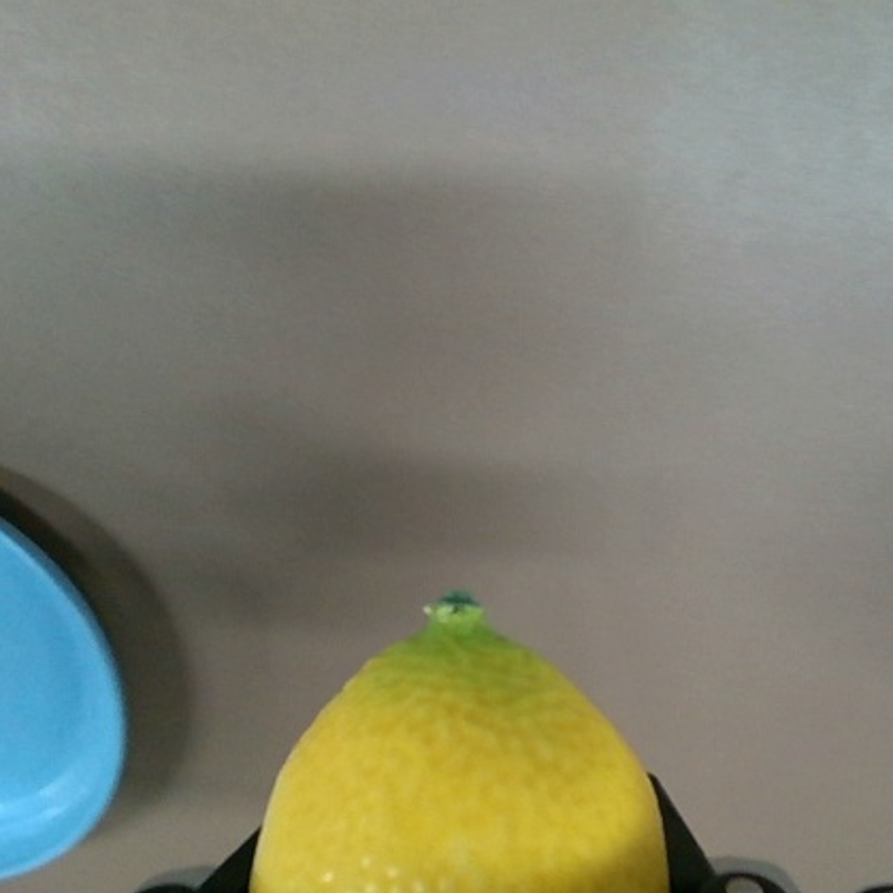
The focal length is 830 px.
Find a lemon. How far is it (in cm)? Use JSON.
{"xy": [461, 855], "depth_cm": 10.0}
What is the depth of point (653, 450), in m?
0.303
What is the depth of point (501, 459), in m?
0.307
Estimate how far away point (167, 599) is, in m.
0.334
